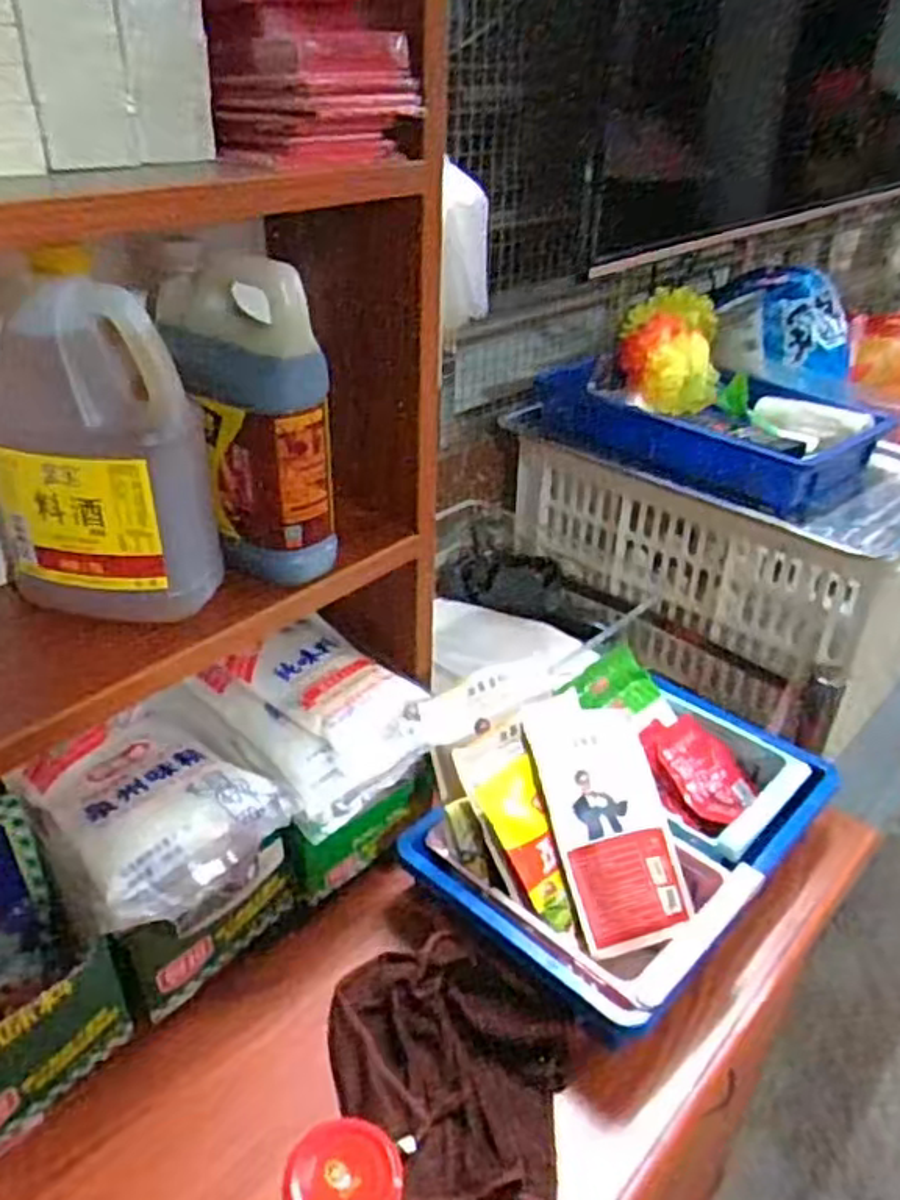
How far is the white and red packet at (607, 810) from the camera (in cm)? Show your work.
Endpoints: (570, 694), (646, 949)
Physical span ≈ 22.9 cm
Apparent span = sqrt((646 - 570)^2 + (949 - 694)^2) = 266 px
Focal length ≈ 880 px
Depth = focal length * physical span / apparent span = 880 * 22.9 / 266 = 75.8 cm
